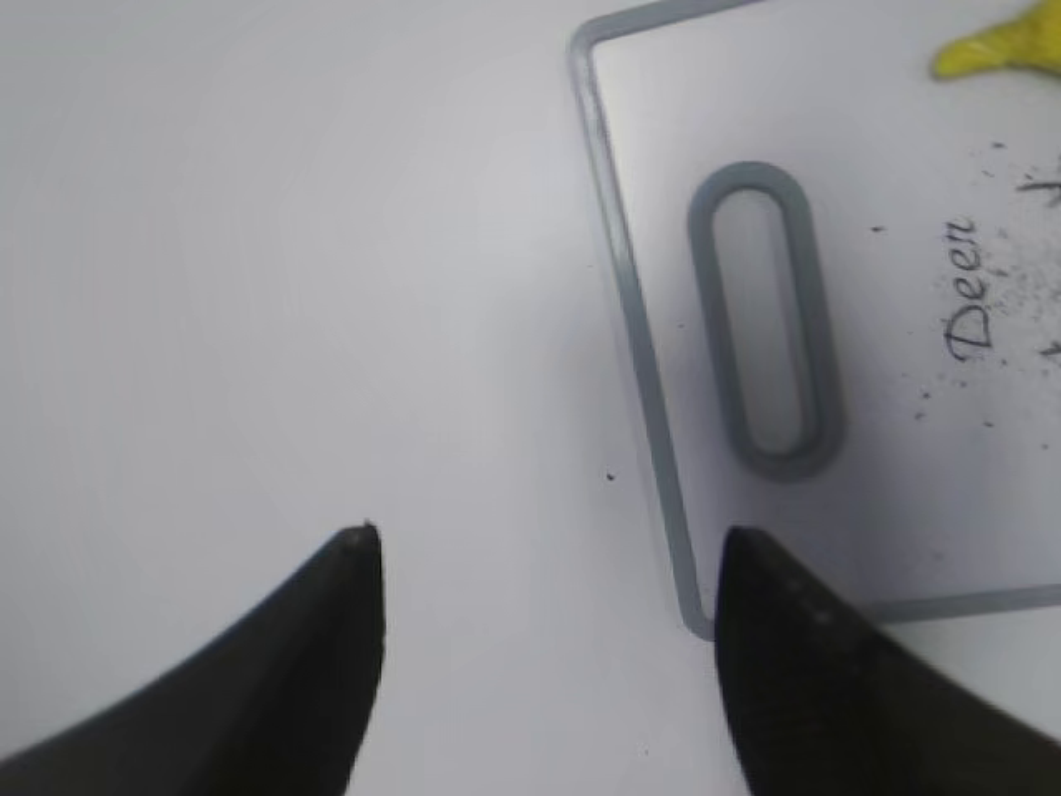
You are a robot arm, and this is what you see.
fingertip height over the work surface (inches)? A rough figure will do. The drop is 7 inches.
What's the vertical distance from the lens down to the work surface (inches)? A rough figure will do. The camera is at 12 inches.
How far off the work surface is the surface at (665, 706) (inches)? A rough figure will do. It's 0 inches up.
